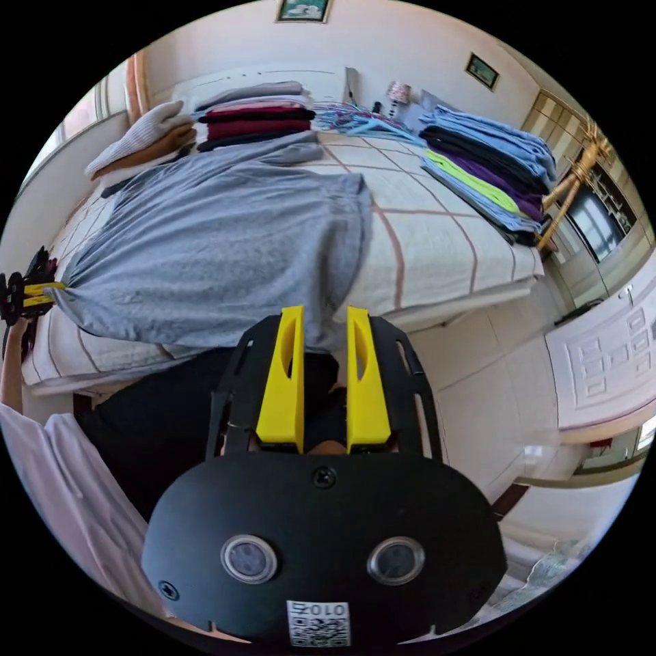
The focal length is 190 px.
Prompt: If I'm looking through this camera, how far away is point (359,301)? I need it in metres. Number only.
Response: 0.266

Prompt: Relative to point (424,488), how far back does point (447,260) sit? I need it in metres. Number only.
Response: 0.232

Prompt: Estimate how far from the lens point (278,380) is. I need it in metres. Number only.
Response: 0.075

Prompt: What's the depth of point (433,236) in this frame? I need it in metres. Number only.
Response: 0.273

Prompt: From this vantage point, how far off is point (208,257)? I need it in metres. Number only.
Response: 0.197

